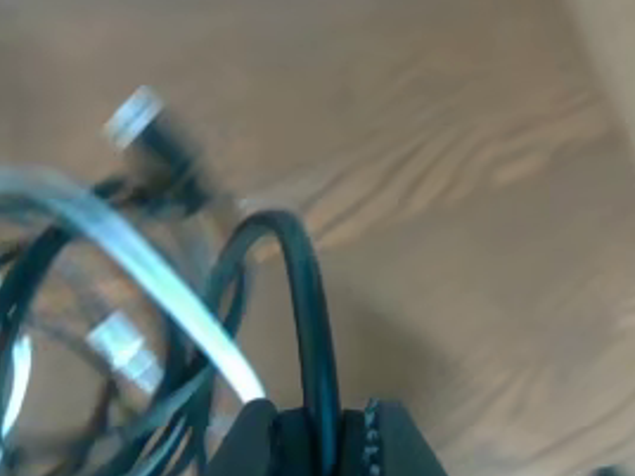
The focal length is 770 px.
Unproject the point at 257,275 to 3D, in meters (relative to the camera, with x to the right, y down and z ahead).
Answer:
(-0.040, 0.024, 0.516)

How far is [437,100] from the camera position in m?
0.676

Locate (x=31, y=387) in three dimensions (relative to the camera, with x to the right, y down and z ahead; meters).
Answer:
(-0.149, 0.077, 0.411)

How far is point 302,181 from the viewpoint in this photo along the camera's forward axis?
0.558 m

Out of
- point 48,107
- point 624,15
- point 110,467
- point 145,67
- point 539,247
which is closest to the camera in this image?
point 110,467

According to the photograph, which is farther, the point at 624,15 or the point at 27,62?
the point at 624,15

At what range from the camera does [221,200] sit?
51.3 centimetres

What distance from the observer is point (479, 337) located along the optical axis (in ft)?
2.071

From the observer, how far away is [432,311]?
0.605 m

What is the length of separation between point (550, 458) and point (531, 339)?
3.80 inches

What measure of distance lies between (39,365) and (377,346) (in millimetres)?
242

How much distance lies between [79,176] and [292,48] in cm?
21.0

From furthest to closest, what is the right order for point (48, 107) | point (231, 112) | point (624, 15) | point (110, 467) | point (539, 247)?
point (624, 15)
point (539, 247)
point (231, 112)
point (48, 107)
point (110, 467)

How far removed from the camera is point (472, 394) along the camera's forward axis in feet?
1.996

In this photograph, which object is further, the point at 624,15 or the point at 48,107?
the point at 624,15

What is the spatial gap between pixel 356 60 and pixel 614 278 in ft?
1.174

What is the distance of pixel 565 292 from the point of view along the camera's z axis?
718 millimetres

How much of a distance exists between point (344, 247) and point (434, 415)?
141 millimetres

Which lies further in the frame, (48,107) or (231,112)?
(231,112)

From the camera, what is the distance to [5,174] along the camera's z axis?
16.89 inches

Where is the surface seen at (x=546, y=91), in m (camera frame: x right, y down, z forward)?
(0.239, -0.154, 0.792)

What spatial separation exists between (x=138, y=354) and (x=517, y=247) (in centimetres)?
37.5

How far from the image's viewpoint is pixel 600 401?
707mm
